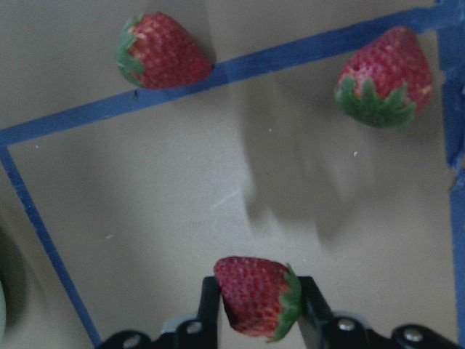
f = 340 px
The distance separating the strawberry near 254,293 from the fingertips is 3.5 cm.
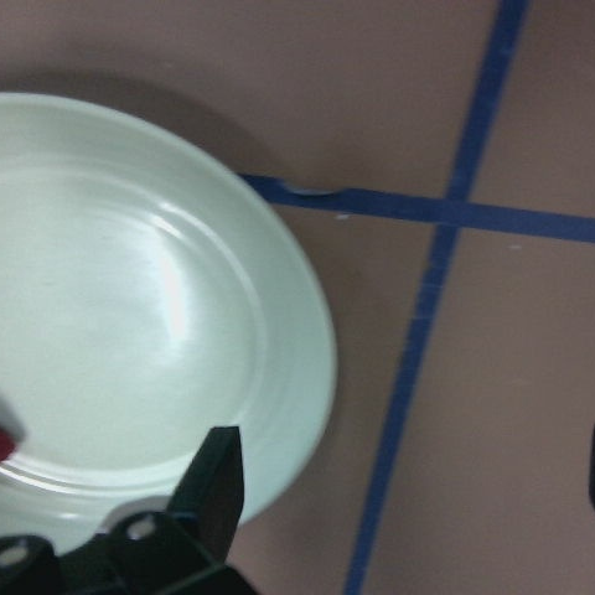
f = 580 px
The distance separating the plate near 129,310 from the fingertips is 12.3 cm.
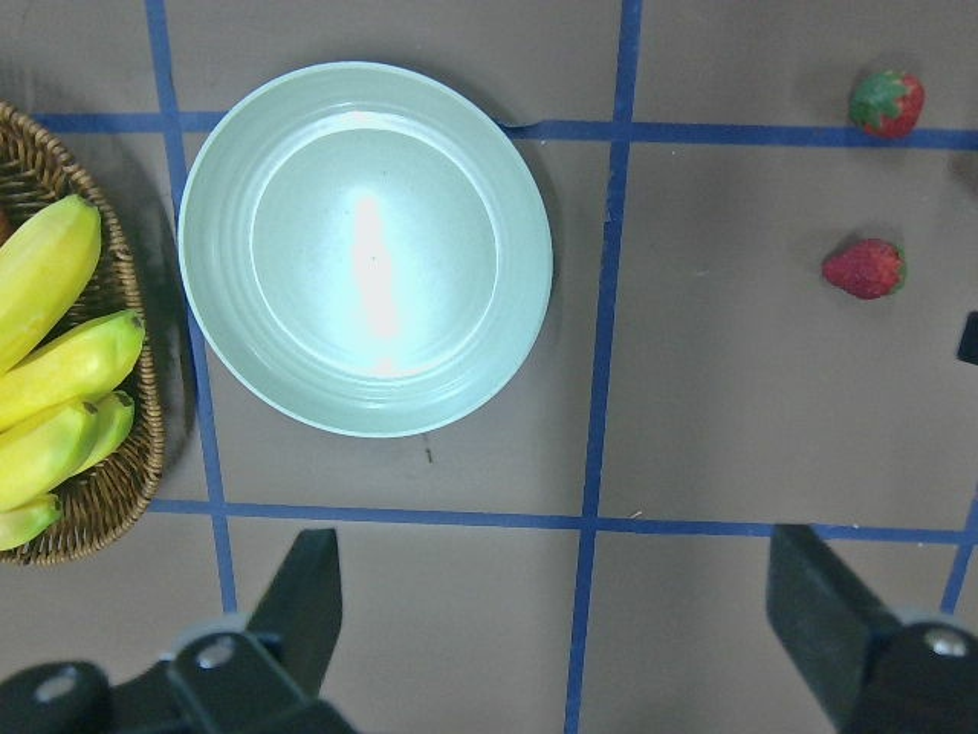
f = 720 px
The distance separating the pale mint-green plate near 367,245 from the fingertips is 26.6 cm.
